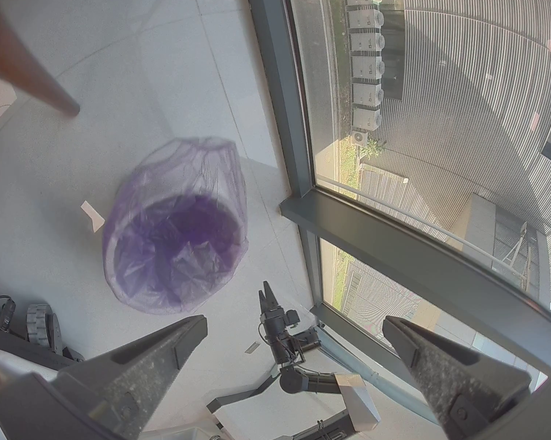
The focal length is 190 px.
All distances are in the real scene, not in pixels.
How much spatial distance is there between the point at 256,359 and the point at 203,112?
1.805m

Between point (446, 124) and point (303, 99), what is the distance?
0.395 m

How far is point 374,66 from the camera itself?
0.332 metres

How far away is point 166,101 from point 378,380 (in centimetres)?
282.1

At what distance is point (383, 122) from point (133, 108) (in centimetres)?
56.9

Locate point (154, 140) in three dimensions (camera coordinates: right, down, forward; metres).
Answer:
(-0.264, -0.174, 0.360)

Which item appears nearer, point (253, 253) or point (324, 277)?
point (253, 253)

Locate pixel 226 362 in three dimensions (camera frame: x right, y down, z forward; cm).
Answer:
(-34.1, 95.5, 106.4)

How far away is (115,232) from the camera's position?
187 mm

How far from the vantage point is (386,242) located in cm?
50.6

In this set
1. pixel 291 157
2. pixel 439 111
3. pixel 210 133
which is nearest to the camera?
pixel 439 111

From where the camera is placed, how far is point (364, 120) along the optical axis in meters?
0.448

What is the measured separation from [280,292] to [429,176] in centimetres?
99.4

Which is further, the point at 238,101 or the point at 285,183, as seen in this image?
the point at 285,183

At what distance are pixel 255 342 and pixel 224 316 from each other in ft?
1.926

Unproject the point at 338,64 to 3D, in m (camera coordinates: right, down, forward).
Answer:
(0.153, -0.398, 0.387)

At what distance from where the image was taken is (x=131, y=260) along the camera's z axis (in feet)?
0.745

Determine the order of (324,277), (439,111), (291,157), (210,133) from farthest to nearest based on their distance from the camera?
(324,277)
(291,157)
(210,133)
(439,111)

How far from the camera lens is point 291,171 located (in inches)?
26.27

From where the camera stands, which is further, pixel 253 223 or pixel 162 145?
pixel 253 223

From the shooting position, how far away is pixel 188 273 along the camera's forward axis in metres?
0.309

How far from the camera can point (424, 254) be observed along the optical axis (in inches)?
17.63

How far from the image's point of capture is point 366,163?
52.8 cm
